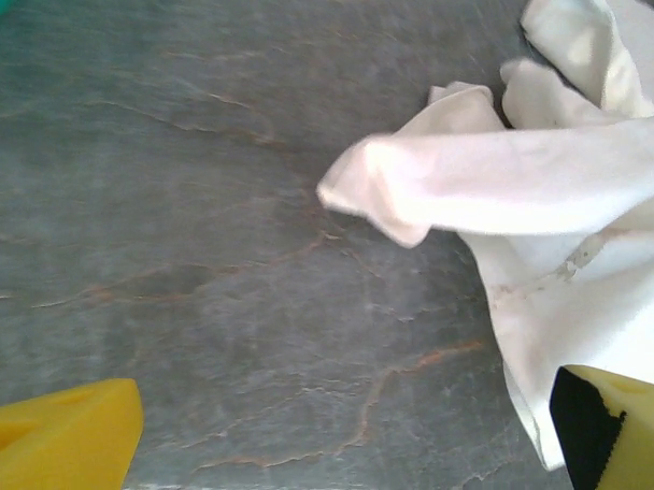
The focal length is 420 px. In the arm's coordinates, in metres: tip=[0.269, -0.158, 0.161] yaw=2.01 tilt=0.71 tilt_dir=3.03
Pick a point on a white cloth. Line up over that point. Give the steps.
White cloth: at (567, 204)
Where the gripper would land: (236, 332)
Offset right in the picture ~ 0.144 m
Offset up in the picture ~ 0.062 m
Picture right, in the arm's axes = (cos(yaw), sin(yaw)) = (cos(2.01), sin(2.01)) = (-0.425, 0.905)
Picture up, in the arm's axes = (-sin(yaw), cos(yaw)) = (-0.905, -0.425)
Move = offset right * picture right + offset up * picture up = 0.144 * (-0.425, 0.905) + 0.062 * (-0.905, -0.425) = (-0.117, 0.104) m
Target = tip + move = (0.269, -0.158) + (-0.117, 0.104) = (0.152, -0.054) m
Distance to move = sqrt((-0.117)**2 + 0.104**2) = 0.157 m
Lined up before the move (within 0.02 m)? 0.157 >= 0.02, so no
